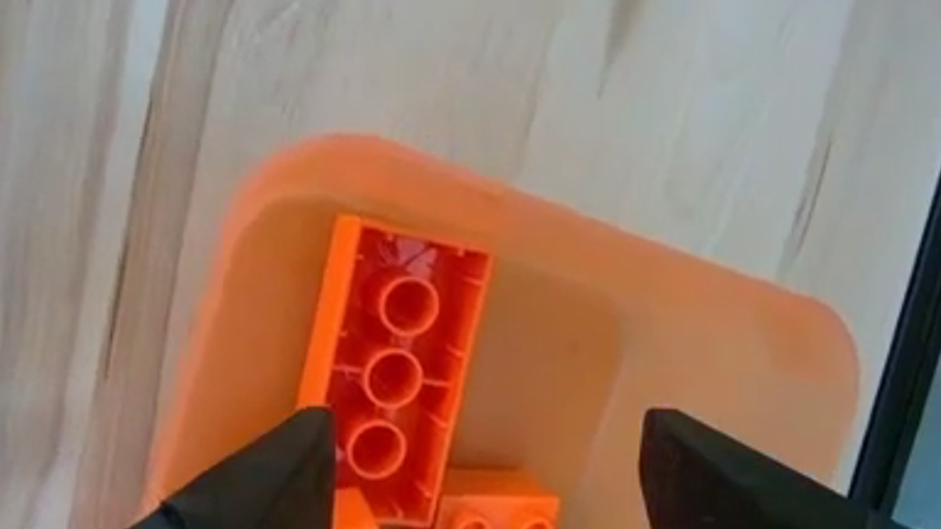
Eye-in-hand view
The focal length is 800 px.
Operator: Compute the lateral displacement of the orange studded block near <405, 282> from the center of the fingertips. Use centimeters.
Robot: Left: 1.5 centimetres
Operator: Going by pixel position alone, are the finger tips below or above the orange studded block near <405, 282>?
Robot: Below
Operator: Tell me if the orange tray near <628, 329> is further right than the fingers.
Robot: Yes
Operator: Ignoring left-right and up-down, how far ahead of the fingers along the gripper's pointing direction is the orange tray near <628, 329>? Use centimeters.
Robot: About 11.1 centimetres
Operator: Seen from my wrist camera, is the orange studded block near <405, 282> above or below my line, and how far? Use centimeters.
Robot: Up: 0.3 centimetres
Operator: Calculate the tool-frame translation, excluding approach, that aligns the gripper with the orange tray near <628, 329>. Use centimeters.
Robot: Right: 4.5 centimetres; down: 2.6 centimetres
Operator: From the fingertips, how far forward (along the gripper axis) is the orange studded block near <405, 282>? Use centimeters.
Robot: About 6.4 centimetres
